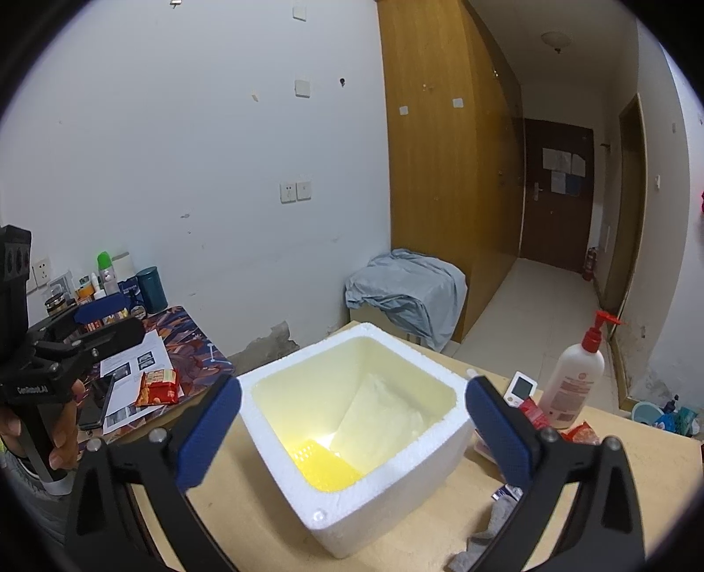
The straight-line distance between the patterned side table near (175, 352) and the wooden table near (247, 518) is 453 mm.
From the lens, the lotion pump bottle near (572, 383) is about 263 mm away.
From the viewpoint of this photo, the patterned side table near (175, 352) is 538 mm away.
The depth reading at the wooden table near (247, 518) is 226 mm.
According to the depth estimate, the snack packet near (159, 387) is 398 mm from the camera.
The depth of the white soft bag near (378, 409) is 288 mm.
